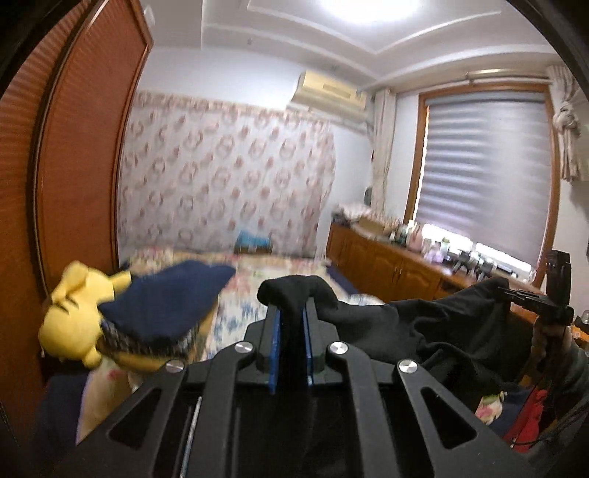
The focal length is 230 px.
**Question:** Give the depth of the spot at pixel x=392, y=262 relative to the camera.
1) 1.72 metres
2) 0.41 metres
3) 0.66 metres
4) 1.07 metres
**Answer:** 1) 1.72 metres

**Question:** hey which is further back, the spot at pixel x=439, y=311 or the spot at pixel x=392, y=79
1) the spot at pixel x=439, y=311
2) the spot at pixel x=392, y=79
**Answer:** 2) the spot at pixel x=392, y=79

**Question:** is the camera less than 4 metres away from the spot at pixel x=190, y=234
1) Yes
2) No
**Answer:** 1) Yes

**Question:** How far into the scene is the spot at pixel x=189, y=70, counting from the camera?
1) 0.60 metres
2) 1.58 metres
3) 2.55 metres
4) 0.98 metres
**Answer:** 2) 1.58 metres

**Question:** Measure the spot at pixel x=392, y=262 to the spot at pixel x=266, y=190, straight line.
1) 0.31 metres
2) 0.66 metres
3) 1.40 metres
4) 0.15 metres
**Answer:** 3) 1.40 metres

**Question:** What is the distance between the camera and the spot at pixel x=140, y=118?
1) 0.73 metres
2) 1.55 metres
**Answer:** 2) 1.55 metres

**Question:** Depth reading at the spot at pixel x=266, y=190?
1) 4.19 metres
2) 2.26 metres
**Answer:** 2) 2.26 metres

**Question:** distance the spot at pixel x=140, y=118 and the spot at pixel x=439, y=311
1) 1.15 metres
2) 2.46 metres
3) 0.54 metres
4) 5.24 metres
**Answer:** 2) 2.46 metres

